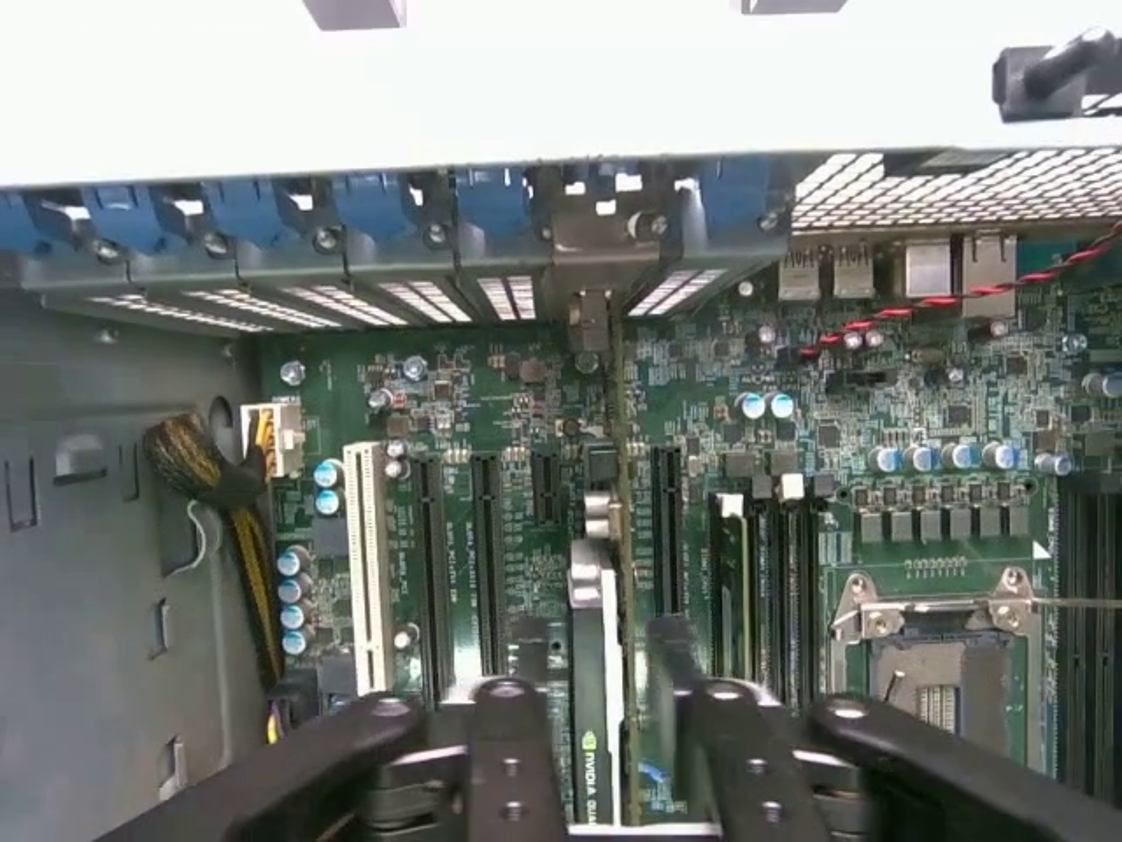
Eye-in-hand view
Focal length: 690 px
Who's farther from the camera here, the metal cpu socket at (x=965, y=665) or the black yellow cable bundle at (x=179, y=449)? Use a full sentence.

Measured from the camera, the farther of the metal cpu socket at (x=965, y=665) and the black yellow cable bundle at (x=179, y=449) is the metal cpu socket.

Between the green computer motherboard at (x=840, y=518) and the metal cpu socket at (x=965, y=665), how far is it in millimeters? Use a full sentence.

The actual distance between the metal cpu socket at (x=965, y=665) and the green computer motherboard at (x=840, y=518) is close to 69 mm.

